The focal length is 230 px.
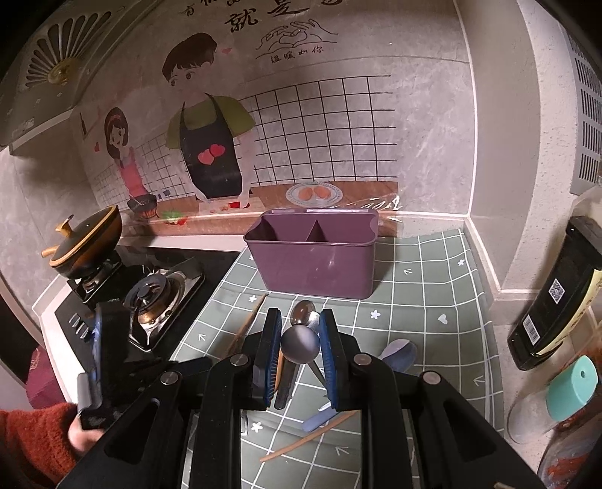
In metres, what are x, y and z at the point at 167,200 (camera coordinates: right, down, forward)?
(-0.404, -0.168, 0.606)

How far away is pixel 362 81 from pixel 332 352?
388mm

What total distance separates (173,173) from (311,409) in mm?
620

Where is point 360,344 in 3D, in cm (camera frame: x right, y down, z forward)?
(7.8, 11.6, 27.9)

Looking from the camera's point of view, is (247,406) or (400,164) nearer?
(247,406)

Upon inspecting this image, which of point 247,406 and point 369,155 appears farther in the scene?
point 369,155

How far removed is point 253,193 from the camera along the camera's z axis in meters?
0.499

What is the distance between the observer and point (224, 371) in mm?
70

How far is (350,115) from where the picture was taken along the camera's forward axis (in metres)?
0.332

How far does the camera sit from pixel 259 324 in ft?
1.104

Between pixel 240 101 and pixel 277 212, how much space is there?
23.9 centimetres

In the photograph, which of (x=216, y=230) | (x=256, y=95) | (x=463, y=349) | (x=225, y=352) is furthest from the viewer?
(x=216, y=230)

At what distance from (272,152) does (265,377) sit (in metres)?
0.429

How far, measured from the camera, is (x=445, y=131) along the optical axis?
0.289m

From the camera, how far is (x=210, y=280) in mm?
438

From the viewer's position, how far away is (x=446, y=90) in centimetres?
24.4

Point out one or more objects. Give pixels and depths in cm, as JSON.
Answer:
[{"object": "steel spoon", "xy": [300, 345], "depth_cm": 10.8}]

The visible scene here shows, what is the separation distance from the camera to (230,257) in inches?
19.36
